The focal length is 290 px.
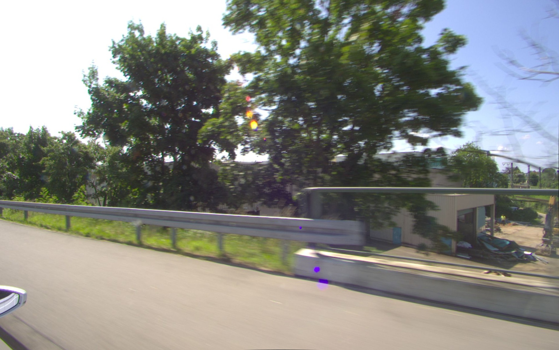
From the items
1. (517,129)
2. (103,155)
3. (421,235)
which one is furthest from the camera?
(103,155)

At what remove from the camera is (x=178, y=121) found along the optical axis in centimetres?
1480

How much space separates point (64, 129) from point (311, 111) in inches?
777

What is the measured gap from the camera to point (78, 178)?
20.1 metres

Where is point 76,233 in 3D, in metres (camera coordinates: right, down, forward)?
(-5.47, 1.37, 7.69)

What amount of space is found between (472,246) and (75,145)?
39194 mm

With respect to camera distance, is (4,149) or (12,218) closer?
(12,218)

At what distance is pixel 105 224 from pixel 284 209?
5394 mm

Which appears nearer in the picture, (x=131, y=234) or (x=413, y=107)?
(x=413, y=107)

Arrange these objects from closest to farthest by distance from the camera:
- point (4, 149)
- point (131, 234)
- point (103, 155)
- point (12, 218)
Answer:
point (131, 234)
point (12, 218)
point (103, 155)
point (4, 149)

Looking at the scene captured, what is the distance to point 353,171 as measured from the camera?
26.8ft

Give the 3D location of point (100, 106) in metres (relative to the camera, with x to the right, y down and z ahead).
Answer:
(-8.03, -3.18, 12.81)

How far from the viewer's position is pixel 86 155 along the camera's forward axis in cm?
2022

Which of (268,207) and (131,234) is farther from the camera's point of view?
(268,207)

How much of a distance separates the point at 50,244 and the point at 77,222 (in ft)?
9.94

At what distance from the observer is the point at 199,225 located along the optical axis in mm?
5143

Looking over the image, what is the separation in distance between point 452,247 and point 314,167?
26752 millimetres

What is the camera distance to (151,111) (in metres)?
13.9

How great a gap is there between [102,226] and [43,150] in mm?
17622

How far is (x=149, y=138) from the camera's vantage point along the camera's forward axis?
15393 mm

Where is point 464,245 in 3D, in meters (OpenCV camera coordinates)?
(20.79, 7.02, 32.14)

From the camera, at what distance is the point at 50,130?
21.7 metres

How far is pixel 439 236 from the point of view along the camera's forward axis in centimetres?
947
